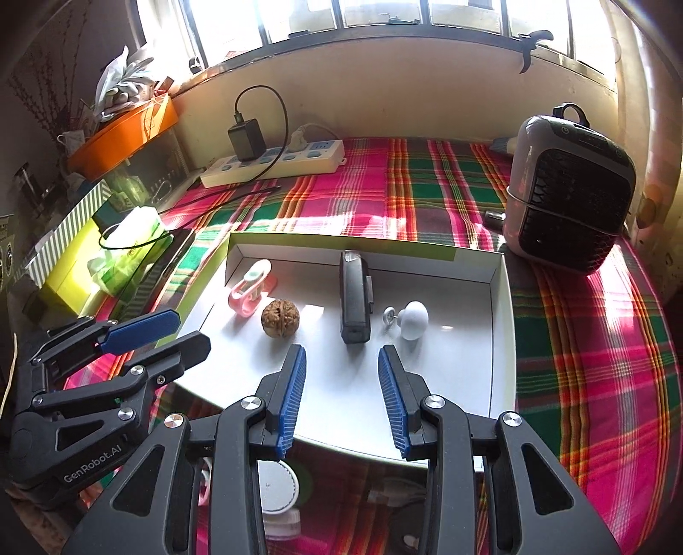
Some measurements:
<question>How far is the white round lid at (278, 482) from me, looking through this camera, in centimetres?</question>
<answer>10.4 centimetres</answer>
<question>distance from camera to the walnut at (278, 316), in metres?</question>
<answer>0.179 metres</answer>
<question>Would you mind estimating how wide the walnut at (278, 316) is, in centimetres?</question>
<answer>2.7 centimetres</answer>
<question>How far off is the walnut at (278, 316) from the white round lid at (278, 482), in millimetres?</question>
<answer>109 millimetres</answer>
